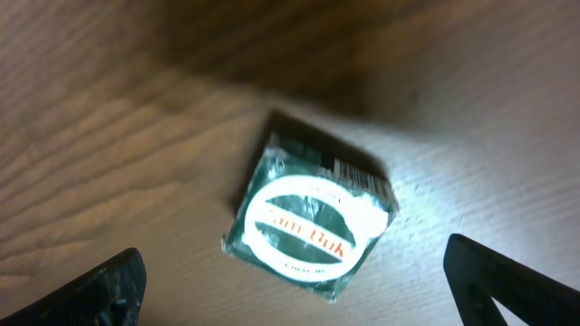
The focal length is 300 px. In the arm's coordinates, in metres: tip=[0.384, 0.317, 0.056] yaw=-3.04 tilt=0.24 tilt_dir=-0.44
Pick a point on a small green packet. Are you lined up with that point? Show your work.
Small green packet: at (308, 222)
Spot straight below the gripper: (304, 216)
Error right in the image ≈ 0.002 m
Error up in the image ≈ -0.002 m
Image right, in the arm's axes = (cos(yaw), sin(yaw)) = (cos(-3.04), sin(-3.04)) = (-0.995, -0.101)
Image up, in the arm's axes = (-sin(yaw), cos(yaw)) = (0.101, -0.995)
Move = error right × image right + error up × image up = 0.002 × (-0.995, -0.101) + (-0.002) × (0.101, -0.995) = (-0.002, 0.002) m
Goal = tip + move = (0.384, 0.317) + (-0.002, 0.002) = (0.382, 0.319) m
Distance to move = √((-0.002)² + 0.002²) = 0.003 m
Lined up (within 0.02 m)? 0.003 < 0.02, so yes
